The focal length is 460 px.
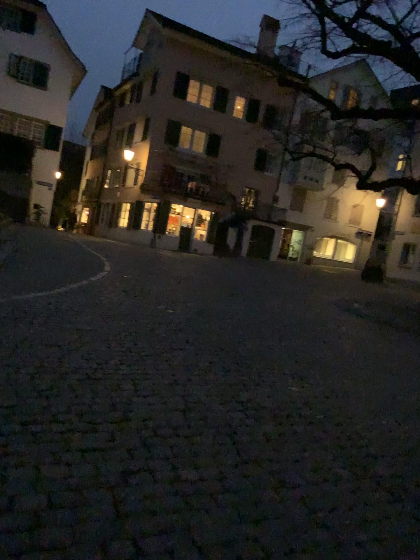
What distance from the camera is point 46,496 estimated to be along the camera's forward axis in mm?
2055

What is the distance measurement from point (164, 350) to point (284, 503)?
271cm

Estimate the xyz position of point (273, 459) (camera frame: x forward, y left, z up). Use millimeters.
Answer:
(2840, -394, -1138)

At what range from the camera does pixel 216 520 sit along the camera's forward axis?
6.93 ft

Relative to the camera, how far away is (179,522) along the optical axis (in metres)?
2.05

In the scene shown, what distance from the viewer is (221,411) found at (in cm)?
347

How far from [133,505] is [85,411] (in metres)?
1.02

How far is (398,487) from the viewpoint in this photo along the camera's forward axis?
2.74 meters

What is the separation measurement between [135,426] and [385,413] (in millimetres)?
2369

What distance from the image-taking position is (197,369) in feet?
14.5

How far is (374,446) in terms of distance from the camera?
10.9 feet

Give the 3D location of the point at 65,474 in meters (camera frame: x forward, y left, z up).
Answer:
(2.25, 0.70, -0.98)

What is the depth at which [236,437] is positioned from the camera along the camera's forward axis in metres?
3.05

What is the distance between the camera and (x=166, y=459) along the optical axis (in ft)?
8.49

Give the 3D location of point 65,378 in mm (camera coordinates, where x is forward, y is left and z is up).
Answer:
(3543, 1100, -801)
